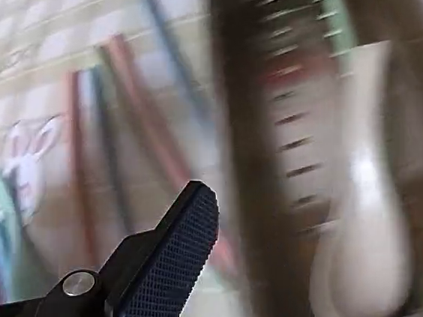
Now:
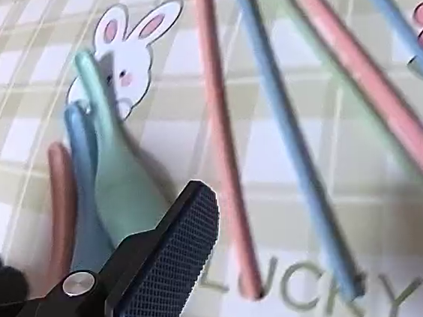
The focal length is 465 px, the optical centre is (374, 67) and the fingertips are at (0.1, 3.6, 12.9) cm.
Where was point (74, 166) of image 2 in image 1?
out of view
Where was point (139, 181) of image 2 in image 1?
[37, 279]
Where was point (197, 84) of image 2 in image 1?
[70, 194]
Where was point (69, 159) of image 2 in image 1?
out of view
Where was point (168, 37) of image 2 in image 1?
[53, 151]
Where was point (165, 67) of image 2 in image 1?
[51, 180]
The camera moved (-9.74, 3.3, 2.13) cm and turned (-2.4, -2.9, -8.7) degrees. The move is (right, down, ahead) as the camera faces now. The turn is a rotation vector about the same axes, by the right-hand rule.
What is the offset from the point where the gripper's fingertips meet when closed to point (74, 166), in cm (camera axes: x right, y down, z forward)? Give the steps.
Match in image 1: out of view, so can't triangulate
Depth by eye ≈ 21.1 cm
Right of the camera ≈ -16.4 cm
Down from the camera ≈ 5.4 cm
From the fingertips = (right, down, depth) - fingertips = (-16.4, 5.4, 21.1) - (0.1, 3.6, 12.9) = (-16.5, 1.8, 8.2) cm
Between the fingers? no
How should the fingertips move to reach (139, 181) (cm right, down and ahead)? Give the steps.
Match in image 1: (37, 279)
Lens distortion: too large to triangulate
Depth by eye ≈ 19.2 cm
Right of the camera ≈ -11.0 cm
Down from the camera ≈ 5.3 cm
From the fingertips = (right, down, depth) - fingertips = (-11.0, 5.3, 19.2) - (0.1, 3.6, 12.9) = (-11.1, 1.7, 6.3) cm
Between the fingers? no
